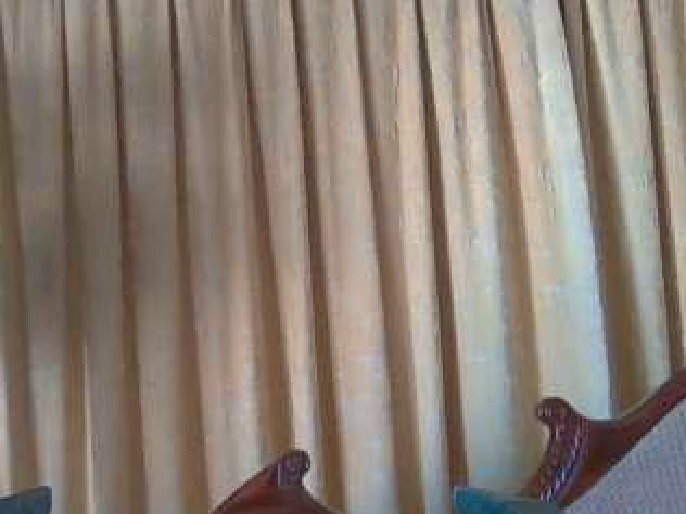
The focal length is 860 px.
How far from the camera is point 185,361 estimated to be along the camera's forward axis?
2397 mm

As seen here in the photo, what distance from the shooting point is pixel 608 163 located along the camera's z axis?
8.224 ft

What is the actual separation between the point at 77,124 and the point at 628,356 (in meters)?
1.681

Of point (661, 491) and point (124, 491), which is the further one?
point (124, 491)

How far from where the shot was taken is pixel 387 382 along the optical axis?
2393 millimetres

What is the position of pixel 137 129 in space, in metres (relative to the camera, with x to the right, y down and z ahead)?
(-0.599, -0.374, 2.455)

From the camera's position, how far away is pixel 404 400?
240.2cm

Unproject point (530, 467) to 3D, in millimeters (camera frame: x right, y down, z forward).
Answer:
(495, 567, 2362)

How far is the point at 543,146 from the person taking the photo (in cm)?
246.5

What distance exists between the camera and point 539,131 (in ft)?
8.112

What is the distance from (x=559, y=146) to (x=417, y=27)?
0.517 m

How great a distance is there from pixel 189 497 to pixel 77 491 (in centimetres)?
32.9

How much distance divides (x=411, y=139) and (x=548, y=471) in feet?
3.327

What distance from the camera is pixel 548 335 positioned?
2412mm

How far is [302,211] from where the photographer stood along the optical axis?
2.441m

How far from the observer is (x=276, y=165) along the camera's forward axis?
2.447m

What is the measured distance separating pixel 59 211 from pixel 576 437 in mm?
1510

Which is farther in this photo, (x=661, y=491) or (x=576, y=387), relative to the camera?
(x=576, y=387)

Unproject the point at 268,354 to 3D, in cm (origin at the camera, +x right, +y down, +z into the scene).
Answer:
(-21.6, 27.7, 241.4)

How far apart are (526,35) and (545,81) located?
5.61 inches
